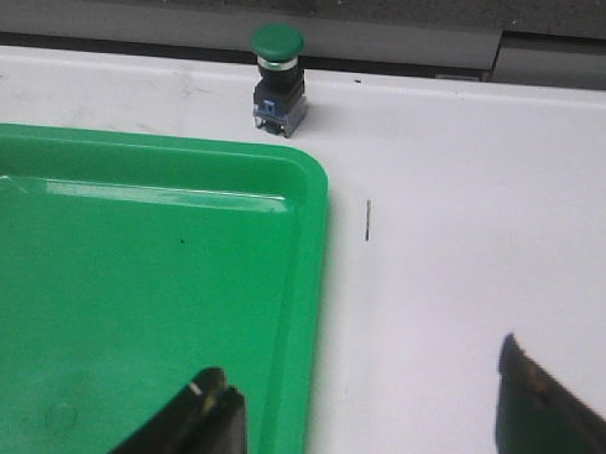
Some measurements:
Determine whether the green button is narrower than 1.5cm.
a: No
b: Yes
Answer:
a
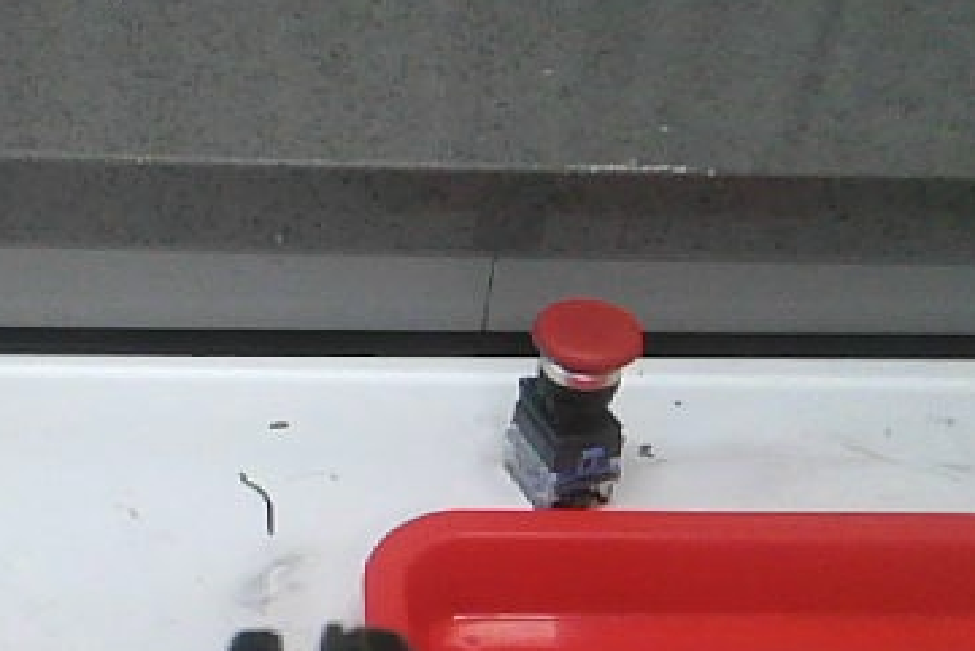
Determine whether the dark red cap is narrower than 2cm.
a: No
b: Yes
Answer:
a
